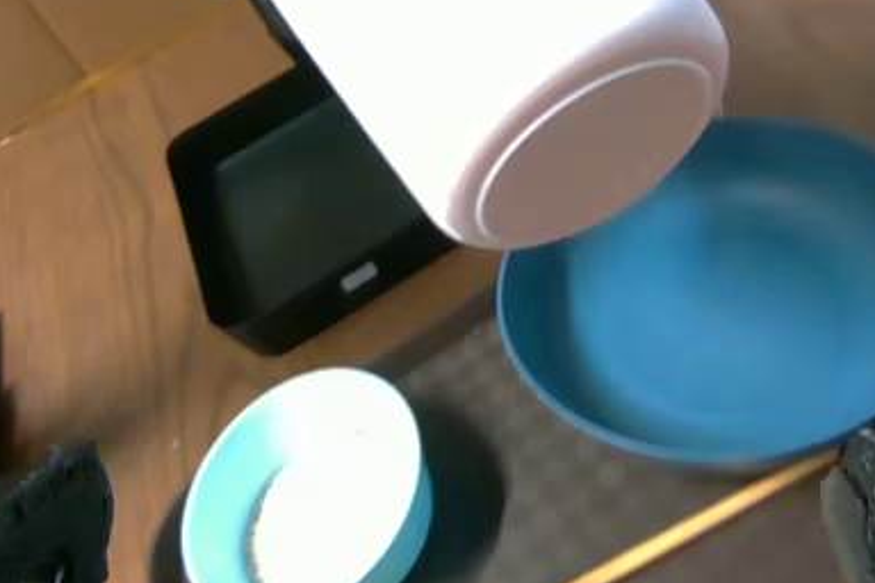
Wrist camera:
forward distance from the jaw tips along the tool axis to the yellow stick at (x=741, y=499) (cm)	16.4
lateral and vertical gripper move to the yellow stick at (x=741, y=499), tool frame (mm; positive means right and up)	(+118, -161)
